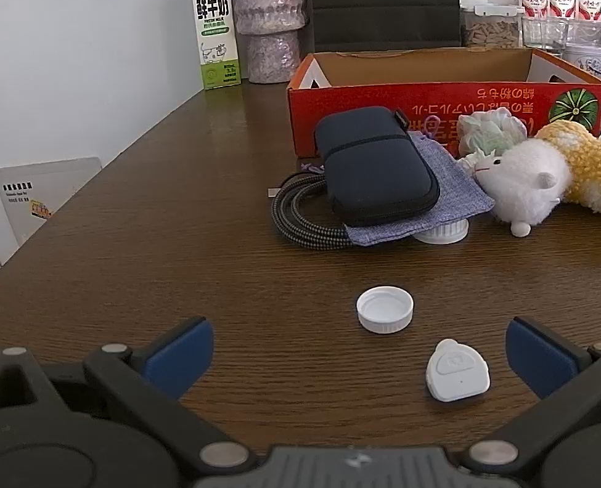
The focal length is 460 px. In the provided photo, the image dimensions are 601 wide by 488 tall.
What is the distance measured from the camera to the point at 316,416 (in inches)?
7.84

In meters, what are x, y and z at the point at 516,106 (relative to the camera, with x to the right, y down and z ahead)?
(0.208, -0.132, 0.395)

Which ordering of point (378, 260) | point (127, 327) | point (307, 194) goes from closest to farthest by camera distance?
point (127, 327), point (378, 260), point (307, 194)

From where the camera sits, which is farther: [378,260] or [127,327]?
[378,260]

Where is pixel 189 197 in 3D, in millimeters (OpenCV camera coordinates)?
(-103, -42, 417)

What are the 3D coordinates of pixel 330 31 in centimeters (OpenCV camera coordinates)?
(4.5, -36.6, 73.4)

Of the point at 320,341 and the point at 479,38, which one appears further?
the point at 479,38

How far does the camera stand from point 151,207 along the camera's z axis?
1.335ft

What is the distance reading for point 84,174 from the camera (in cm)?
109.5

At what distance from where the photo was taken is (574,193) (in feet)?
0.97

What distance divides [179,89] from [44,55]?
393mm

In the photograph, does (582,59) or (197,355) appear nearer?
(197,355)

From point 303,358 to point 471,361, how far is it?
84 millimetres

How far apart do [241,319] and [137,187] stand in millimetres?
251

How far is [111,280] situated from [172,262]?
48 millimetres

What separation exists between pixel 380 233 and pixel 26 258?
304mm

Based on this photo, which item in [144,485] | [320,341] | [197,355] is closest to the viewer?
[144,485]

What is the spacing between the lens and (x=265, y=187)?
41.3cm

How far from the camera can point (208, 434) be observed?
68mm

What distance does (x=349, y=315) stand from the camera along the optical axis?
254 millimetres

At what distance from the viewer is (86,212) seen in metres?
0.42

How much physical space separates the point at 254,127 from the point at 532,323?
50.3 cm

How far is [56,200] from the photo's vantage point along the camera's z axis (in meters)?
1.15
